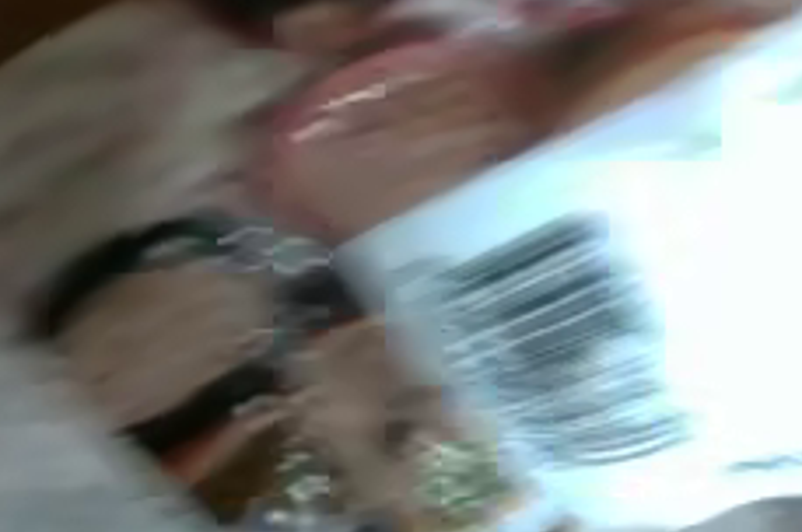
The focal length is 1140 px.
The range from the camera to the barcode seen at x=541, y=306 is 82 millimeters.
